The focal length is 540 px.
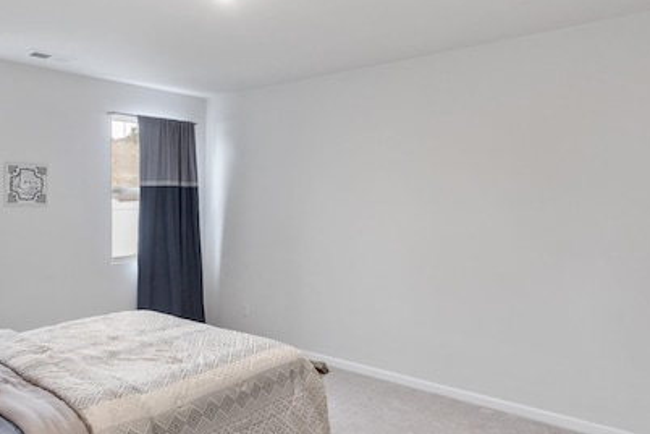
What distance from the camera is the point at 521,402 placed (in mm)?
3475

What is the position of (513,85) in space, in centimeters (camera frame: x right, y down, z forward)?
(118, -82, 354)

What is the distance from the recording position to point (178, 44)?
3.60 metres

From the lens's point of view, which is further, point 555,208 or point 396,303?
point 396,303

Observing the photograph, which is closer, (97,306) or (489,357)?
(489,357)

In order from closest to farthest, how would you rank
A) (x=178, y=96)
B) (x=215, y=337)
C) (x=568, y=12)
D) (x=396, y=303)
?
1. (x=215, y=337)
2. (x=568, y=12)
3. (x=396, y=303)
4. (x=178, y=96)

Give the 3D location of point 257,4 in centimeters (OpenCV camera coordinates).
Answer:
(-36, -110, 290)

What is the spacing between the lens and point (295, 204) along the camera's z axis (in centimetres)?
470

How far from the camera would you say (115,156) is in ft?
15.5

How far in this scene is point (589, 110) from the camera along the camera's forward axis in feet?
10.7

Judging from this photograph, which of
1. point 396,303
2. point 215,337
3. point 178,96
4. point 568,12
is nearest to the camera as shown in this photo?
point 215,337

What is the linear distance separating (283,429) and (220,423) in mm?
351

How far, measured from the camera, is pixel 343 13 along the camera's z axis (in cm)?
306

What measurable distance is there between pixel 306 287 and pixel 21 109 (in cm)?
262

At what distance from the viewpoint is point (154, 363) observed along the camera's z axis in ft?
7.19

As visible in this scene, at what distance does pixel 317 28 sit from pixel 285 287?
2310 mm

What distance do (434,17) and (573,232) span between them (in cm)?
150

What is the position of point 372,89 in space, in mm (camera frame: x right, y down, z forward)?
(354, -947, 4185)

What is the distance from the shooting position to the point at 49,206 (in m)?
4.18

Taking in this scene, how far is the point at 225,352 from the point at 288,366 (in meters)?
0.30

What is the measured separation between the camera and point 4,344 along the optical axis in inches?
94.8

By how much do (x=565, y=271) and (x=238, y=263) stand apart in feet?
9.63

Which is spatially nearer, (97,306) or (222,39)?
(222,39)
